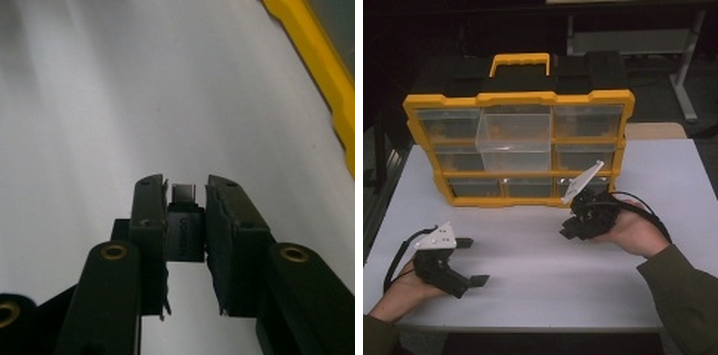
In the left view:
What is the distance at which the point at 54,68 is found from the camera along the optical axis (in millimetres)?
228

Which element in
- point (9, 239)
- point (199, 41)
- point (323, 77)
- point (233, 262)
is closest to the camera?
point (233, 262)

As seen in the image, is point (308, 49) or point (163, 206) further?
point (308, 49)

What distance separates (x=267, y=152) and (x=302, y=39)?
3.18 inches

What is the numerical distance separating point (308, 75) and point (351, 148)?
0.209ft

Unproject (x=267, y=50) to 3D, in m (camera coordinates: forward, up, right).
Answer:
(0.240, 0.092, 0.065)

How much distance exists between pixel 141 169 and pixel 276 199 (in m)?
0.087

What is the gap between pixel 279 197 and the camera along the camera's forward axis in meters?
0.206

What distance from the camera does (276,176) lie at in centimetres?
21.0

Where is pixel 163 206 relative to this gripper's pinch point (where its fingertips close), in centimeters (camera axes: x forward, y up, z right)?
(-2.8, -0.1, -0.4)

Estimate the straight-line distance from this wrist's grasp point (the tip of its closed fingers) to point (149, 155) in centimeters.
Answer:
10.2

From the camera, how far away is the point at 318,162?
0.215 metres

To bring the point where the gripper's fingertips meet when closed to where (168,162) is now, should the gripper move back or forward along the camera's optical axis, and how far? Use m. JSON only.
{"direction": "forward", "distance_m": 0.098}

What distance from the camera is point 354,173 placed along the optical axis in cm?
20.9

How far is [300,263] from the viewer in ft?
0.219

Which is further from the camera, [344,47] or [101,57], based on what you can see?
[101,57]

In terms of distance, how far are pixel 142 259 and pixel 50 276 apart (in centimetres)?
13.6

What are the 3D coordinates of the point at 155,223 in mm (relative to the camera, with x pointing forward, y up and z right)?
(75, -11, -5)

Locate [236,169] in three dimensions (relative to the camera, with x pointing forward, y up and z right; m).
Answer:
(0.211, 0.005, 0.037)

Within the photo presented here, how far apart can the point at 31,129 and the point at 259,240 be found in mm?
189

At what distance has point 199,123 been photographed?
21.9cm

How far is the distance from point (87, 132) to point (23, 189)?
5.7cm

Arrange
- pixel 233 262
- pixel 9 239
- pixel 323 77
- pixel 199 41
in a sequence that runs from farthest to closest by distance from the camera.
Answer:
pixel 199 41 → pixel 323 77 → pixel 9 239 → pixel 233 262

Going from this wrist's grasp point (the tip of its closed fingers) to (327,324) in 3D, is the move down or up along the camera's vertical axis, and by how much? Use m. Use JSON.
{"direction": "down", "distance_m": 0.017}

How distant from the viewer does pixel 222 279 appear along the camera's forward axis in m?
0.079

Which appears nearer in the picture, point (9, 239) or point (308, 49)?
point (9, 239)

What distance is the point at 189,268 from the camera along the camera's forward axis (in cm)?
19.0
